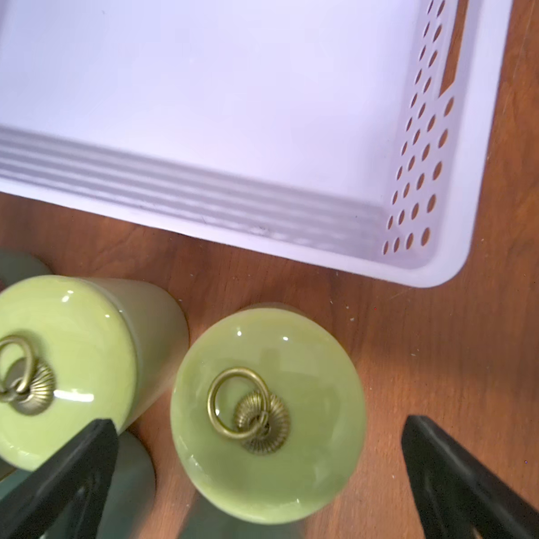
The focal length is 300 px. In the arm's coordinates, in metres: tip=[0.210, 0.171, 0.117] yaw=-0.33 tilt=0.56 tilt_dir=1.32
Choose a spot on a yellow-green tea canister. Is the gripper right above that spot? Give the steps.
Yellow-green tea canister: at (291, 355)
Where the gripper would land: (266, 420)
Gap right in the picture: about 0.010 m
Gap up in the picture: about 0.020 m
Picture right, in the arm's axes = (cos(yaw), sin(yaw)) = (cos(-0.33), sin(-0.33)) = (0.946, -0.324)
Picture up, in the arm's axes = (-sin(yaw), cos(yaw)) = (0.324, 0.946)
Move = gap right * picture right + gap up * picture up = 0.010 * (0.946, -0.324) + 0.020 * (0.324, 0.946) = (0.016, 0.016) m
New position = tip + move = (0.210, 0.171) + (0.016, 0.016) = (0.226, 0.187) m
Distance to move = sqrt(0.016^2 + 0.016^2) = 0.023 m
Lined up (within 0.02 m)? 0.023 >= 0.02, so no
